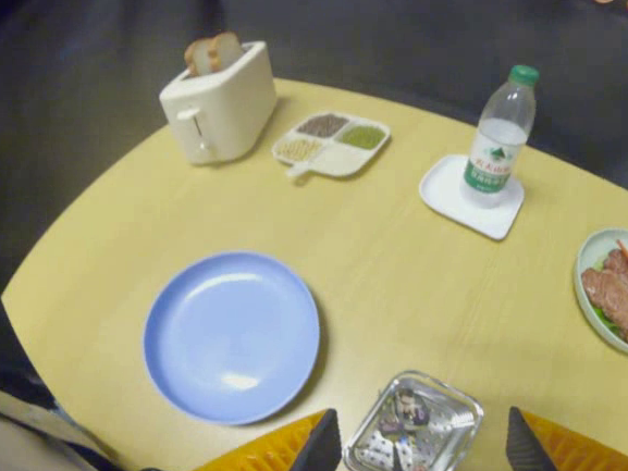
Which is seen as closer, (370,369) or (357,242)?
(370,369)

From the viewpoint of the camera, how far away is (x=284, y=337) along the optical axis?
1.208 ft

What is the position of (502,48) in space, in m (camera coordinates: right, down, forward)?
(0.278, -0.387, 0.473)

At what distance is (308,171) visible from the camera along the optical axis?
54.5 cm

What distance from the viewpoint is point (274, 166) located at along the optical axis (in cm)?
56.6

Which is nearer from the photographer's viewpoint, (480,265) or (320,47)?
(480,265)

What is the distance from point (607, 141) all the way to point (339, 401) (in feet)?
2.05

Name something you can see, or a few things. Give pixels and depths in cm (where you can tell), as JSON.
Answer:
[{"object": "cream toaster", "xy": [220, 104], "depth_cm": 49.1}, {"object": "blue plate", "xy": [232, 335], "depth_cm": 38.3}, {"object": "divided snack tray", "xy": [332, 144], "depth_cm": 55.7}, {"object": "white coaster", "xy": [454, 191], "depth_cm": 47.6}, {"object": "shiny metal cutlery holder", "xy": [439, 409]}, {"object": "water bottle", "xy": [500, 138]}]

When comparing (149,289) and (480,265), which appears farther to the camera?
(149,289)

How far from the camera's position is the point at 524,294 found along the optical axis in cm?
35.5

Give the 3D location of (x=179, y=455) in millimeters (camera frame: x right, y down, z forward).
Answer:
(-182, 261, 309)

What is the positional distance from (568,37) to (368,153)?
39.7cm

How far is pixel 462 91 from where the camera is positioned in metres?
0.59

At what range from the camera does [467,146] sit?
0.54 m

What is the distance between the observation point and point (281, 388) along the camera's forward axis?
32.2cm

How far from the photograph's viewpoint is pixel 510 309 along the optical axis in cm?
34.7

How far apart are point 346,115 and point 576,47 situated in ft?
1.35

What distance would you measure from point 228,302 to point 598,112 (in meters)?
0.65
